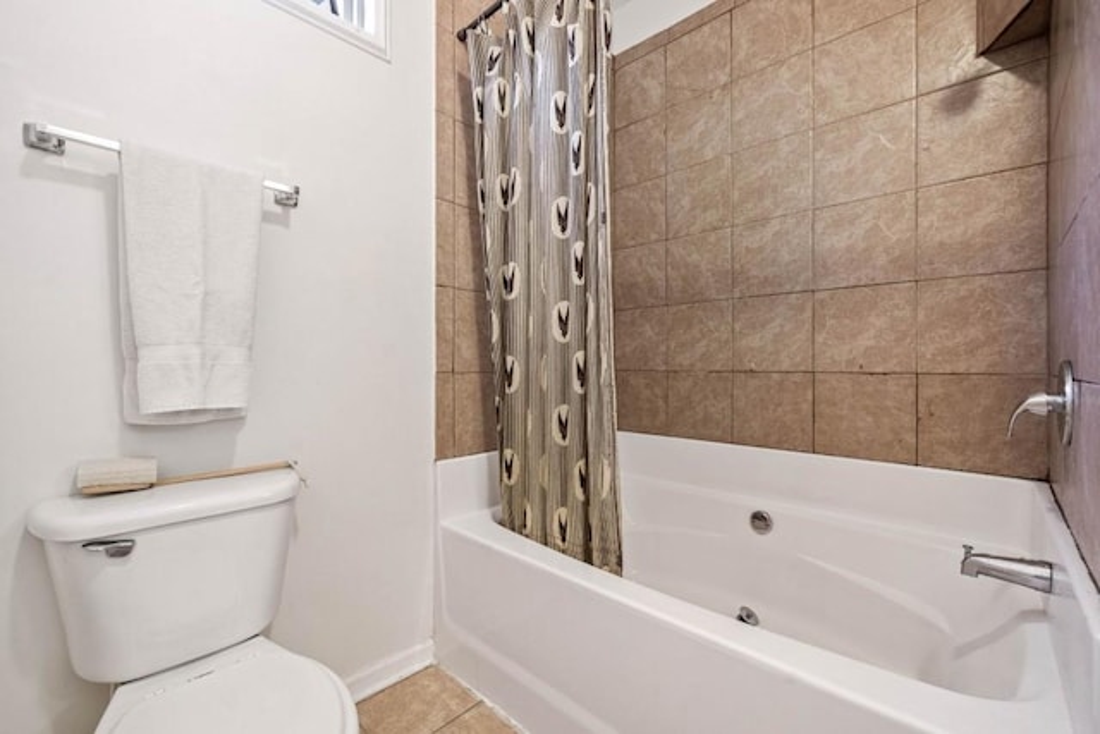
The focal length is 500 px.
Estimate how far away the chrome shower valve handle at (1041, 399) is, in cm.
99.3
